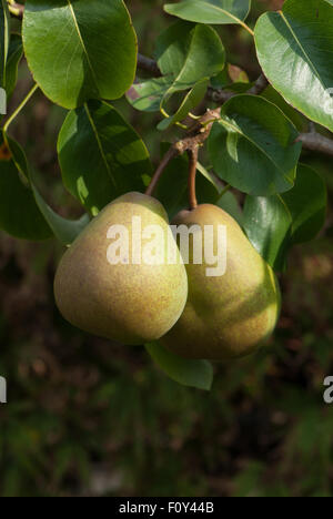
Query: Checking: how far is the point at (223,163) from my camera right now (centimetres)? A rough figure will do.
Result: 59 cm
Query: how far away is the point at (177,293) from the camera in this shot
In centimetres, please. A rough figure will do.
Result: 56 cm
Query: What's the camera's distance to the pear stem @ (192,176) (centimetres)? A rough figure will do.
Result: 62 cm
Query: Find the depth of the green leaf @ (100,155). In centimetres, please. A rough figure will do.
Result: 62 cm
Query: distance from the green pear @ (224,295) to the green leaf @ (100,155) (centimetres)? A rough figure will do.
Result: 10 cm
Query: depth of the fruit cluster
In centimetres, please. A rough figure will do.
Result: 56 cm
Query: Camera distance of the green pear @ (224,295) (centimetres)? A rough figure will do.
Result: 60 cm
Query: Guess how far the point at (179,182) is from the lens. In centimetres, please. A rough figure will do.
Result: 64 cm
